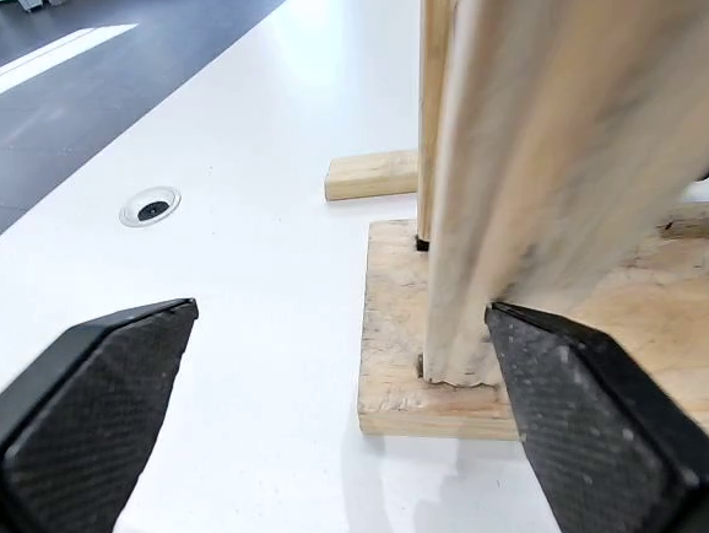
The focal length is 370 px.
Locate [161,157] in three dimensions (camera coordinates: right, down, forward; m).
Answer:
(-0.211, -0.118, 0.413)

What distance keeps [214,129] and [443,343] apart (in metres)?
0.418

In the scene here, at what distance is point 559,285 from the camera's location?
90 mm

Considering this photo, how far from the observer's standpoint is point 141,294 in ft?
0.904

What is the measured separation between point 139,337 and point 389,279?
0.158m

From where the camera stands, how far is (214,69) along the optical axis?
1.873 ft

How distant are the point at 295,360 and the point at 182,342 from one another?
0.132 m

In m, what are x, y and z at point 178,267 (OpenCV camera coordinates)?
(-0.139, 0.001, 0.292)

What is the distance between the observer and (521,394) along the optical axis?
7.9 centimetres

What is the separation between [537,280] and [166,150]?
439 mm

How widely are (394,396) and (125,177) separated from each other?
1.227 ft

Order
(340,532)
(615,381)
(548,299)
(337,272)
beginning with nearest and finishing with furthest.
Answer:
(615,381)
(548,299)
(340,532)
(337,272)

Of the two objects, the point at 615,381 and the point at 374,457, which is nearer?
the point at 615,381

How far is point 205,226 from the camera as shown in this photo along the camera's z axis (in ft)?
1.063

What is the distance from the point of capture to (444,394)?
172mm

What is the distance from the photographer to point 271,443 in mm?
190

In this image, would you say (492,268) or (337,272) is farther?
(337,272)

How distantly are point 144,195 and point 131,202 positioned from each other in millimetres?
13

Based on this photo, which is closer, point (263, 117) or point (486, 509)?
point (486, 509)

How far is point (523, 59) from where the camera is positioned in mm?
65

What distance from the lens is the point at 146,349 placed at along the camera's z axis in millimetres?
75

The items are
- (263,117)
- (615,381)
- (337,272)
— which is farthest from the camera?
(263,117)

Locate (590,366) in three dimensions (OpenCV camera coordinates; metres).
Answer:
(0.039, 0.017, 0.061)
